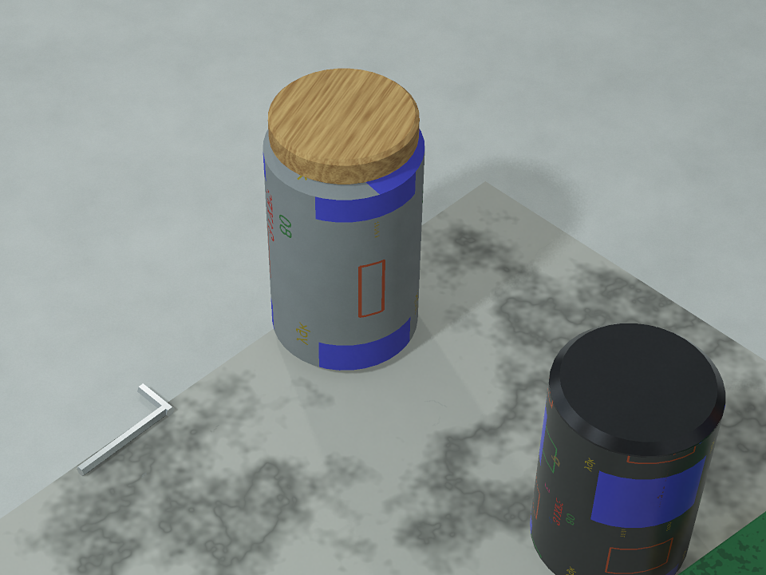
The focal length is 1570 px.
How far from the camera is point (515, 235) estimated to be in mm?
877

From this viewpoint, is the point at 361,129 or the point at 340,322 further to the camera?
the point at 340,322

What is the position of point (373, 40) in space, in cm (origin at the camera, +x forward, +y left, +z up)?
(100.4, 0.6, 15.8)

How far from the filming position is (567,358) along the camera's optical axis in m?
0.67

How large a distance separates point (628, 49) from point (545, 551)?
40.5 centimetres

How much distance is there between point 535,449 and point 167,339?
20.1cm

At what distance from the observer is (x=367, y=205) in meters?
0.72

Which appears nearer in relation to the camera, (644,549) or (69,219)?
(644,549)

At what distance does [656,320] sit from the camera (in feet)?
2.73

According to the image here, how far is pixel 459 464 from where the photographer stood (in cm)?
76.3

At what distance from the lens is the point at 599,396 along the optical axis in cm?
65.0

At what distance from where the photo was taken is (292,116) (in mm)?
724

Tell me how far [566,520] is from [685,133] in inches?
13.39

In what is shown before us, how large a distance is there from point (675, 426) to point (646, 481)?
1.03 inches

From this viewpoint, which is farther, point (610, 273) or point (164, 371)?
point (610, 273)

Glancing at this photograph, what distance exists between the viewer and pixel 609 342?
0.67 m

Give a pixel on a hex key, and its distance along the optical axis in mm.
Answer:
[132, 432], 768 mm

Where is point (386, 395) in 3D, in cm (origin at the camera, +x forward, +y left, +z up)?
(79.4, -0.2, -5.5)
